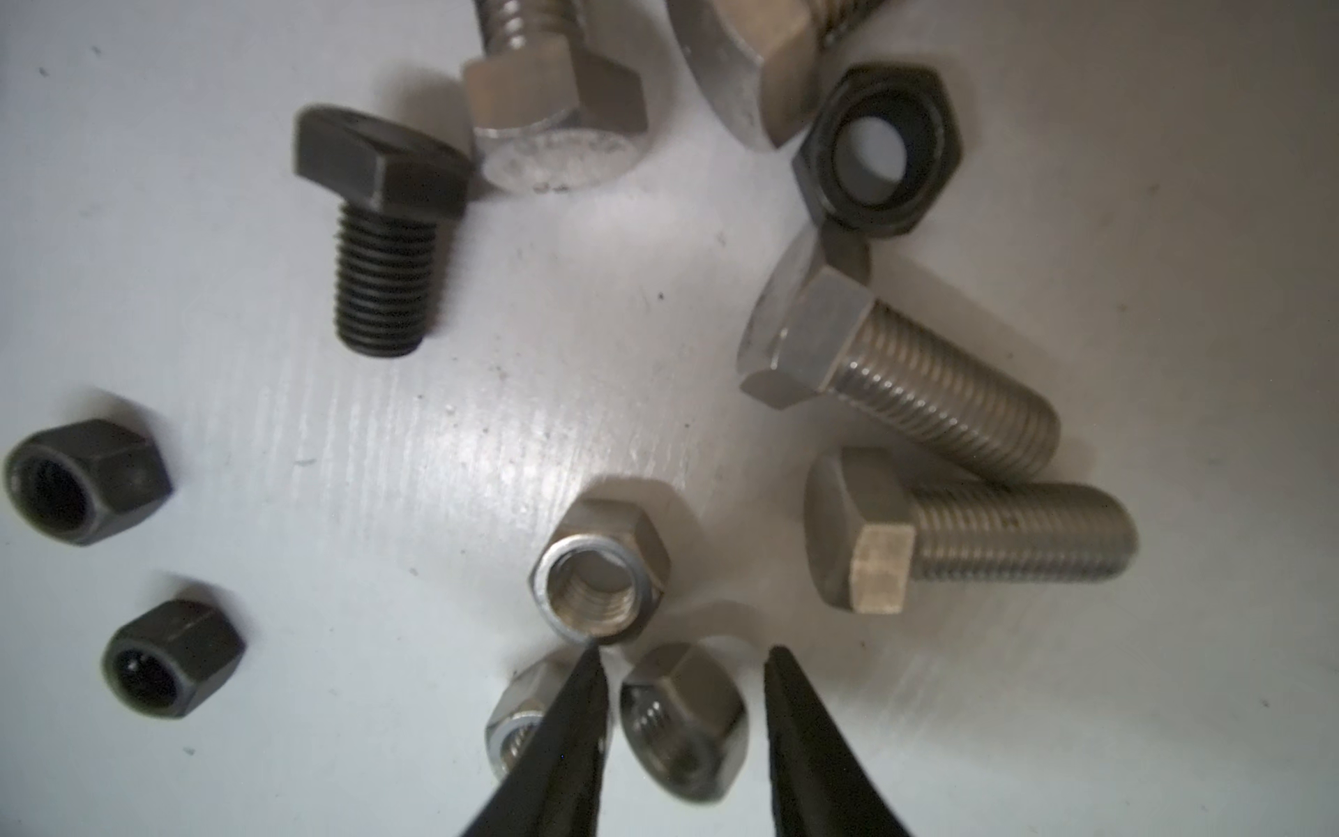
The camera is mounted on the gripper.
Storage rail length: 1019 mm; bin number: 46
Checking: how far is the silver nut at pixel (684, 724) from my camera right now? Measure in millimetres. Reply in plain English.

91 millimeters or so.

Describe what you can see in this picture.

Hex bolts and nuts, some silver and some black, are scattered on a smooth, pale surface. Two dark gripper fingers reach in from the bottom edge, with a silver nut between them. The image is a little blurry, and there are small dark specks on the surface.

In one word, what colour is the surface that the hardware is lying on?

White

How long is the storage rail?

1019 mm

